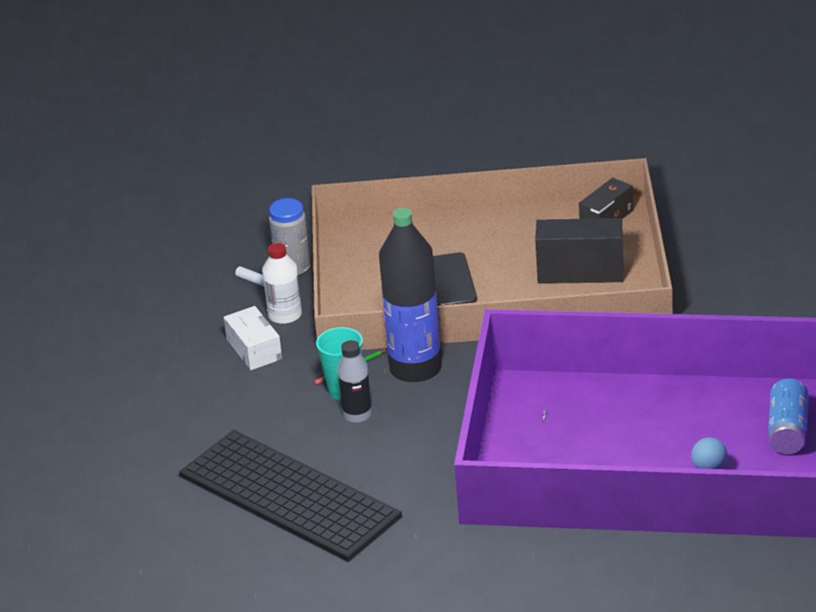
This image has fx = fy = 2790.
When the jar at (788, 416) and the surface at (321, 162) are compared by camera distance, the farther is the surface at (321, 162).
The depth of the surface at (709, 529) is 4.28 meters.
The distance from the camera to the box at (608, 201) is 4.93 meters.
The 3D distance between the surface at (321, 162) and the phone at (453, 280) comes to 0.48 meters.
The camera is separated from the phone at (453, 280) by 4.85 meters.
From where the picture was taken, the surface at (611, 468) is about 4.24 meters away.
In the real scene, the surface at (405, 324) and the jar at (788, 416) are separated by 0.64 meters, point to point.
